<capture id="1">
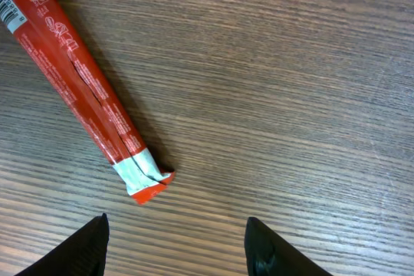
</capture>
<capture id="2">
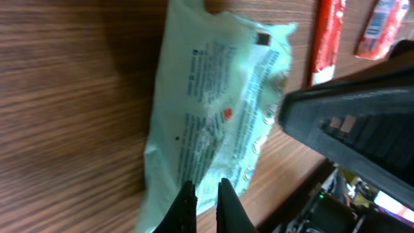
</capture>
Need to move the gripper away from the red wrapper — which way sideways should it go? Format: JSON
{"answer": "left"}
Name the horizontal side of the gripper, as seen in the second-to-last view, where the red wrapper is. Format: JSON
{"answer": "left"}
